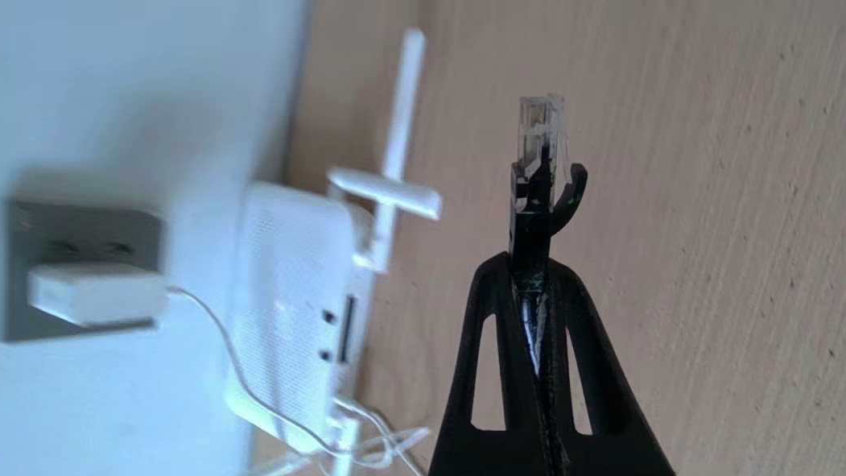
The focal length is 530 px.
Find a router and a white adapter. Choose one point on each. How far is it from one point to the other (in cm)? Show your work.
Router: pixel (282, 345), depth ≈ 40.6 cm
White adapter: pixel (97, 294), depth ≈ 30.6 cm
Difference in the image plane ≈ 8.2 cm
Depth difference = 40.6 - 30.6 = 10.0 cm
Total distance = √(difference in the image plane² + depth difference²) = √(8.2² + 10.0²) = 12.9 cm
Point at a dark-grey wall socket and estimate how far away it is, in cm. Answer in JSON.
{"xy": [85, 233], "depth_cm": 32.3}
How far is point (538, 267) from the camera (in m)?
0.12
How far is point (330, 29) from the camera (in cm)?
39.6
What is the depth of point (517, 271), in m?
0.12
